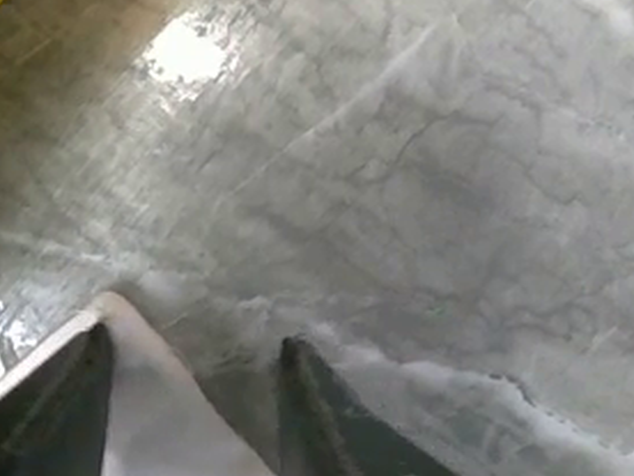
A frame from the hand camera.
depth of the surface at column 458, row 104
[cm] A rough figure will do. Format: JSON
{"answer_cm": 15}
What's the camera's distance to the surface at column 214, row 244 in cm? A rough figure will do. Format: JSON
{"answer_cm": 15}
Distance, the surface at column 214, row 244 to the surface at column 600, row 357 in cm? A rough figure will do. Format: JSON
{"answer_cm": 7}
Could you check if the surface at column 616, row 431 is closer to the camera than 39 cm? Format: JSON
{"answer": true}
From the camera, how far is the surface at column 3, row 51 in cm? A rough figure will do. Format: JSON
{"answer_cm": 14}
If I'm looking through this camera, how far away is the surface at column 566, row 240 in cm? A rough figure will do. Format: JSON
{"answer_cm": 15}
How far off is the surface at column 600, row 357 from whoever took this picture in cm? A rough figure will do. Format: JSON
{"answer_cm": 16}
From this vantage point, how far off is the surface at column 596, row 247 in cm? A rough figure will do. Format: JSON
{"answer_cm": 15}
